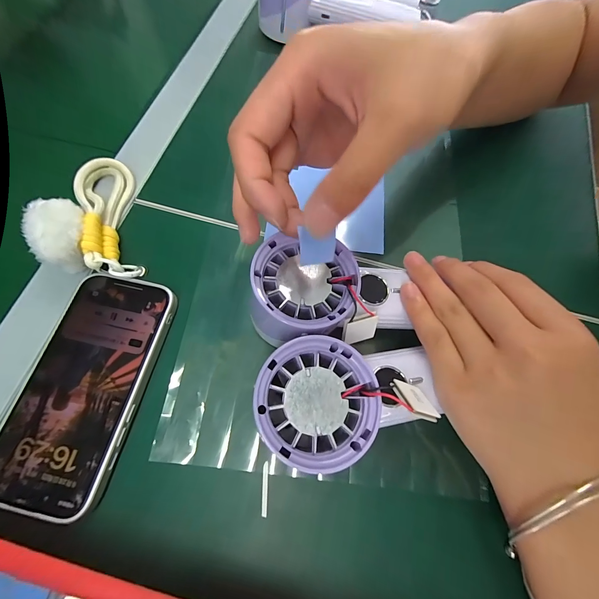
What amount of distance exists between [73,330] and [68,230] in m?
0.070

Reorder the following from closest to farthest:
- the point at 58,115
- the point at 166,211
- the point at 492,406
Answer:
the point at 492,406
the point at 166,211
the point at 58,115

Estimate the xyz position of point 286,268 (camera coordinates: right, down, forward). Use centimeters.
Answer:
(-0.8, -1.9, 17.6)

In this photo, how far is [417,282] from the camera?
0.188 meters

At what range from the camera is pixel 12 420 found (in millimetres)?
184

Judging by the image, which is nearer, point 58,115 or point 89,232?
point 89,232

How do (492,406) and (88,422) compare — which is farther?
(88,422)

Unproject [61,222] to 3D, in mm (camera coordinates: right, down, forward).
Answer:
(-166, -54, 204)

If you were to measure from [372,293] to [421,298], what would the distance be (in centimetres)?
3.0

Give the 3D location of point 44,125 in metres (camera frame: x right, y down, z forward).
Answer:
(-1.790, -1.218, 2.048)

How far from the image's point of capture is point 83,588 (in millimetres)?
146

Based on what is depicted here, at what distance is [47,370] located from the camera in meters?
0.197

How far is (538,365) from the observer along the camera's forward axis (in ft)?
0.451

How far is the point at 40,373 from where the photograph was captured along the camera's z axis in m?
0.196

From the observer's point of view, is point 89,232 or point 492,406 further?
point 89,232

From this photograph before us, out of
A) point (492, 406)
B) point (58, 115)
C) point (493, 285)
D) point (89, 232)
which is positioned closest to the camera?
point (492, 406)

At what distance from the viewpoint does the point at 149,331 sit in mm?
209

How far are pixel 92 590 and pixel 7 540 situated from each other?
0.056m

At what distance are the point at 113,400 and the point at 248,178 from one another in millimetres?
168

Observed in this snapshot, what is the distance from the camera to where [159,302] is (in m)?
0.216

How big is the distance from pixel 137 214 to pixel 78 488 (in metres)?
0.205

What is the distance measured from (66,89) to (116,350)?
2.785 metres

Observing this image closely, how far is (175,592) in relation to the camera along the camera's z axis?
0.148 meters
